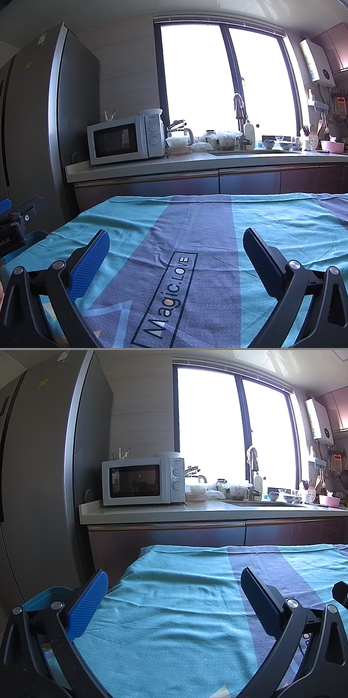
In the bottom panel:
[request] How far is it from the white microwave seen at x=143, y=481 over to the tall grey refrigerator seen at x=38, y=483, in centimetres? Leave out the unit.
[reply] 53.1
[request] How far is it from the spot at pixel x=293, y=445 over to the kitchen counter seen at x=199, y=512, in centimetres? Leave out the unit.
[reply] 163.7
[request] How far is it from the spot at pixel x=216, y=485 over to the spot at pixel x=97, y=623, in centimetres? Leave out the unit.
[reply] 124.9
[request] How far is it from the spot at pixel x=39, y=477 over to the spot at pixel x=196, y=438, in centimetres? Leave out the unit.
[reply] 120.1
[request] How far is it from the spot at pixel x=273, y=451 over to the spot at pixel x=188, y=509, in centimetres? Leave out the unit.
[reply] 132.5
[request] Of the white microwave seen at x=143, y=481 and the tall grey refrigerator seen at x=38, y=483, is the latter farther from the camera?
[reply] No.
